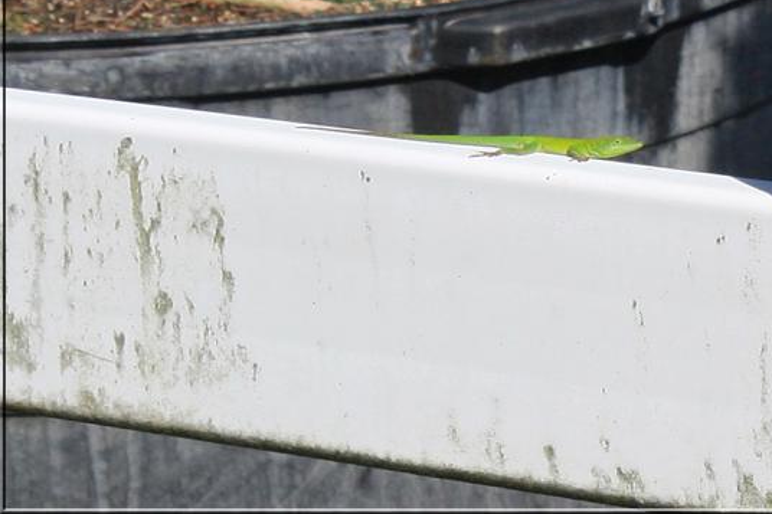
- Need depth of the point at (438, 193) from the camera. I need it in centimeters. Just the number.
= 83.0
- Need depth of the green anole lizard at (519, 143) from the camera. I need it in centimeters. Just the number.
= 109.1
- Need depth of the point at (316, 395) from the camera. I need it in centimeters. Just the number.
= 85.1
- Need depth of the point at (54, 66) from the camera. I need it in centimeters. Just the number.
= 121.2
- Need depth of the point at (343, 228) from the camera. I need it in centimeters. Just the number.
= 83.9
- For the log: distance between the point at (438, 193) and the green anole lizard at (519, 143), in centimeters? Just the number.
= 26.3
